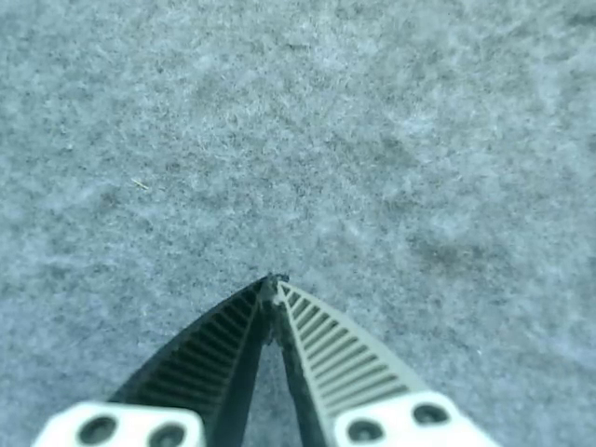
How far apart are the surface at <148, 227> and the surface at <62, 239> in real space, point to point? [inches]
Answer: Close to 1.1 inches.
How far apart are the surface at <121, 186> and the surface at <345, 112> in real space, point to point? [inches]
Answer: Close to 3.1 inches.
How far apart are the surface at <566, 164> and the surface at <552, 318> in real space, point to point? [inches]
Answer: Close to 2.0 inches.
